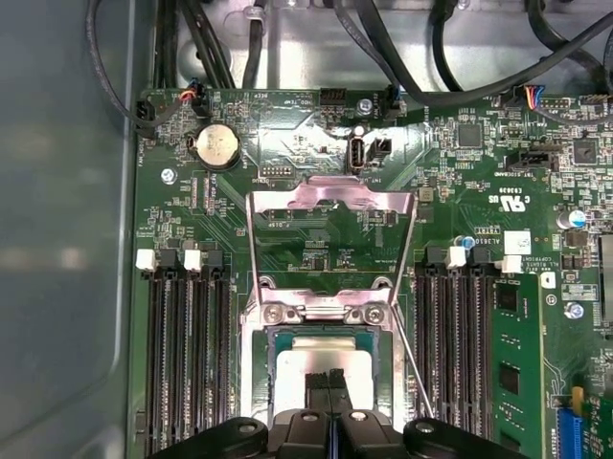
Taking depth into account, the spot at pixel (x=473, y=257) and the spot at pixel (x=291, y=183) are 9 cm apart.
The spot at pixel (x=473, y=257) is at a depth of 16 cm.
As the crow flies, the spot at pixel (x=593, y=426) to the spot at pixel (x=324, y=25) is 23 cm.
Along the camera's viewing axis, the spot at pixel (x=291, y=248) is 18 cm out.
In camera coordinates, the spot at pixel (x=593, y=426) has a depth of 16 cm.
In this image, the depth of the spot at pixel (x=252, y=402) is roughly 17 cm.
The segment joining the spot at pixel (x=291, y=248) and the spot at pixel (x=509, y=105) has a length of 13 cm.
